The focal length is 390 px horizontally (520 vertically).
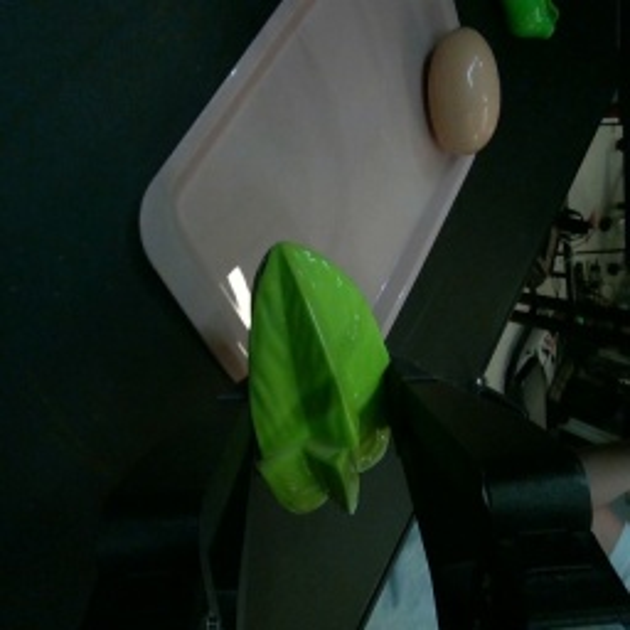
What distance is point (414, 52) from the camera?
9.30 inches

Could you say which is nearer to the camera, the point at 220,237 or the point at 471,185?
the point at 220,237

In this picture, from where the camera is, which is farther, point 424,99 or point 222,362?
point 424,99

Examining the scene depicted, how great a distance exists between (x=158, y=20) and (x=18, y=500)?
153 millimetres

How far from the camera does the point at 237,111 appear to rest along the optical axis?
0.578ft

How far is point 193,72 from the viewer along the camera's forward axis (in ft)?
0.534

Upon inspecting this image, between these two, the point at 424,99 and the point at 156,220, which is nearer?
the point at 156,220

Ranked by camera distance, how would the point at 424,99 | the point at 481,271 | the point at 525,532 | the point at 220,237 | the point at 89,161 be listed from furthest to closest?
the point at 481,271 → the point at 424,99 → the point at 220,237 → the point at 89,161 → the point at 525,532

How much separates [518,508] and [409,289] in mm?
207

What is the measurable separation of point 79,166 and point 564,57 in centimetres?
41.0

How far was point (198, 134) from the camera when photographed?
163 mm

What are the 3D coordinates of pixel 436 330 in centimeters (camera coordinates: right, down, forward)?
(9.3, 0.8, 29.9)

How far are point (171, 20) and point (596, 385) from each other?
2447 millimetres

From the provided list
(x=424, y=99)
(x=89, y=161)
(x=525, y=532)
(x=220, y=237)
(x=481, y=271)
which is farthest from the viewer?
(x=481, y=271)

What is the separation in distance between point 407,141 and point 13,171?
0.203m

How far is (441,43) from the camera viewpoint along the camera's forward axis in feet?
0.761

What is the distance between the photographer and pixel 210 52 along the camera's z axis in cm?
16.6

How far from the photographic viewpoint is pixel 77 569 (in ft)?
0.548

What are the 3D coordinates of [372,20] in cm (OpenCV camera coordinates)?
(3.2, -12.5, 21.4)

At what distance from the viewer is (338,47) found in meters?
0.203

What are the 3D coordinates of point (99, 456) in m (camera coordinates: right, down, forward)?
(-0.093, 0.045, 0.165)

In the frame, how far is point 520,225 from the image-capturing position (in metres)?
0.354
